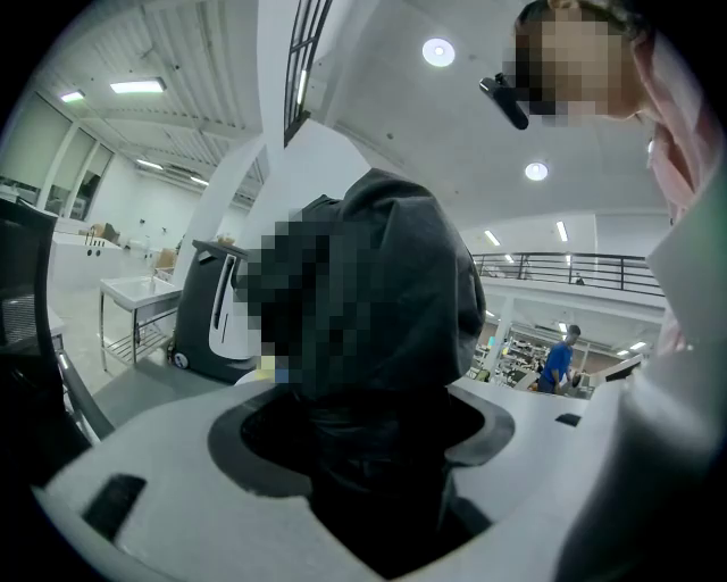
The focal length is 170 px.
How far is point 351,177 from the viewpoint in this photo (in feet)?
8.726

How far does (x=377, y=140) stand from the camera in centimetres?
451.8

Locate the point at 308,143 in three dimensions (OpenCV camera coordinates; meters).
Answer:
(-0.937, -2.491, 2.319)

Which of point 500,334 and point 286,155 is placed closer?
point 286,155

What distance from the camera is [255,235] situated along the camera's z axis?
2.248 meters

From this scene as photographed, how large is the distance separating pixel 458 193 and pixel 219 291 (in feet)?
22.965

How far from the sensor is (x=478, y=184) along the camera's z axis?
440.1 centimetres

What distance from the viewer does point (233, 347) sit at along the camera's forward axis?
1112 millimetres

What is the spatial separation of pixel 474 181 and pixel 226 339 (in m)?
6.840

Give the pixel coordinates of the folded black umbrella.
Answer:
(403, 284)

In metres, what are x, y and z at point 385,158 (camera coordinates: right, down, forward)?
(0.777, -4.655, 5.168)

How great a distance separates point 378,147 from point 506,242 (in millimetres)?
6139

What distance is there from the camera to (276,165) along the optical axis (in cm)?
220.7

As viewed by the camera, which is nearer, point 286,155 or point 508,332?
point 286,155

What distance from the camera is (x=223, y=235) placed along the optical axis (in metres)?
1.196

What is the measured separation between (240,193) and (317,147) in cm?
277.2

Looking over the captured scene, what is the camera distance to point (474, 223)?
19.991ft

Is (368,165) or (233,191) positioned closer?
(233,191)
